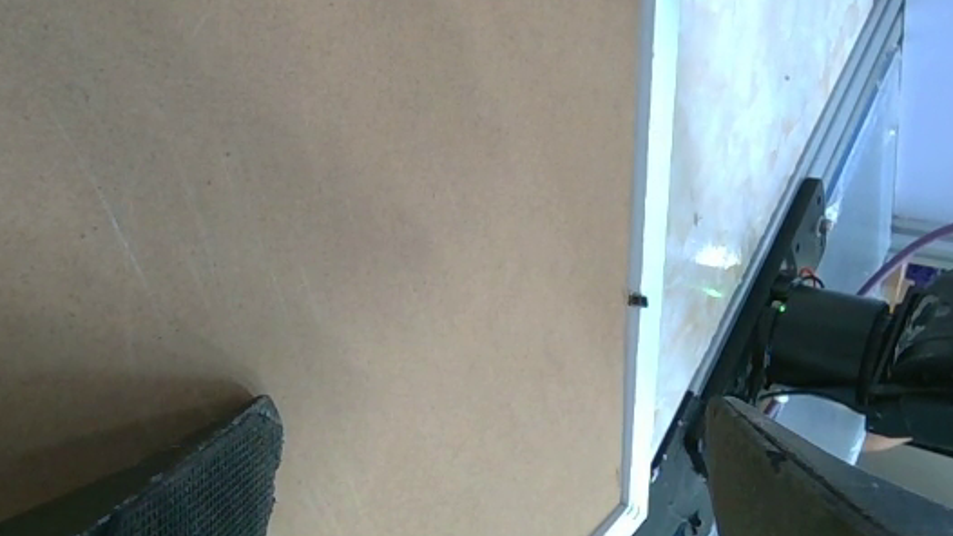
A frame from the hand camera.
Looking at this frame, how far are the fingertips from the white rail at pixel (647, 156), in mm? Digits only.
130
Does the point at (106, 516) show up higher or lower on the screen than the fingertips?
lower
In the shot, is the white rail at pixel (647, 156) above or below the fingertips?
above
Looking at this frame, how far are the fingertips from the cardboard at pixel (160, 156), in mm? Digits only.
73
